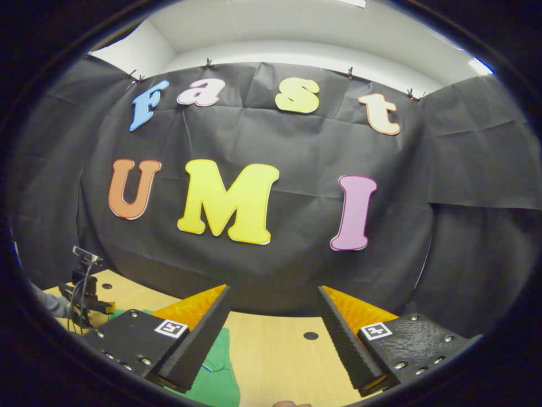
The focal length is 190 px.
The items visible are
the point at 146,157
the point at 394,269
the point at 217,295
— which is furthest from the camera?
the point at 146,157

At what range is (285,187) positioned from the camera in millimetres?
665

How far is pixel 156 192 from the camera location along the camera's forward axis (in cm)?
65.9

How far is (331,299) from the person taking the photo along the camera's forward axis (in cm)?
11.7

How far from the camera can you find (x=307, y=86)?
69.3 centimetres

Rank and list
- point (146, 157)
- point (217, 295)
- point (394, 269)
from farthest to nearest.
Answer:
1. point (146, 157)
2. point (394, 269)
3. point (217, 295)

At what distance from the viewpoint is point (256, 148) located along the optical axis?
0.679 m

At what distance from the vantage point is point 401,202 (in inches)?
24.66

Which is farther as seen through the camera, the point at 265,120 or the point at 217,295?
the point at 265,120

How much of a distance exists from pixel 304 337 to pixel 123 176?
1118 millimetres

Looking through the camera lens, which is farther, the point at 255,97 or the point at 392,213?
the point at 255,97

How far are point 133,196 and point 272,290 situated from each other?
76.6 centimetres

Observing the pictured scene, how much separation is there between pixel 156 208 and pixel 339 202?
0.738 m

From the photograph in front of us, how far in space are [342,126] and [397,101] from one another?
1.447 ft

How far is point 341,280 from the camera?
0.627 m

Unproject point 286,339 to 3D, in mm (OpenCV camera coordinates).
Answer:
(50, 542, 465)

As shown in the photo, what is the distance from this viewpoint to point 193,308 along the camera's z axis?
95mm

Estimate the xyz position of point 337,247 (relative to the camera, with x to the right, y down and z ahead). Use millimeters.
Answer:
(249, 186, 630)

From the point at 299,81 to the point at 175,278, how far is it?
1155 millimetres

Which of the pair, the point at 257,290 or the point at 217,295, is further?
the point at 257,290

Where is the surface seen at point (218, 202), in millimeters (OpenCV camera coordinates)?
(-193, -4, 649)

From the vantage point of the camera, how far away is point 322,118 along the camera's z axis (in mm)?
699

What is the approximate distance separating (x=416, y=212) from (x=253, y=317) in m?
0.873
